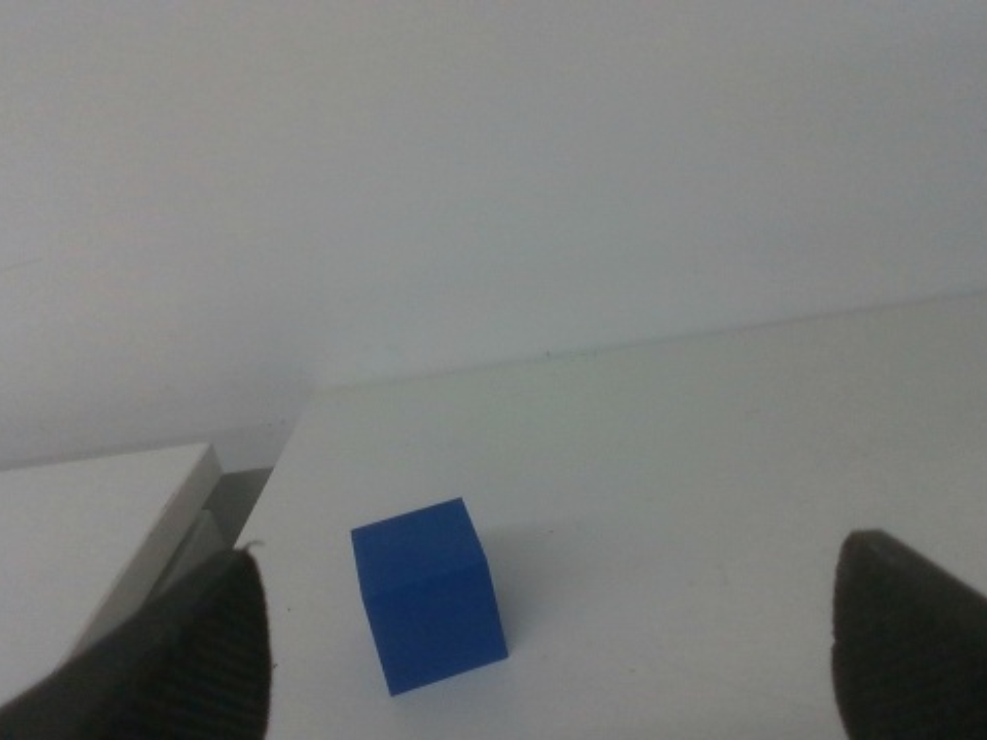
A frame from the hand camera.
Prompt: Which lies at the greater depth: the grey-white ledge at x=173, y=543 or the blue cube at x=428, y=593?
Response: Of the grey-white ledge at x=173, y=543 and the blue cube at x=428, y=593, the more distant from the viewpoint is the grey-white ledge.

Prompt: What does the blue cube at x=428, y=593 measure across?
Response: The breadth of the blue cube at x=428, y=593 is about 1.9 in.

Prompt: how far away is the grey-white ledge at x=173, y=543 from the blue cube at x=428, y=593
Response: A straight line from the blue cube at x=428, y=593 to the grey-white ledge at x=173, y=543 would be 10.2 in long.

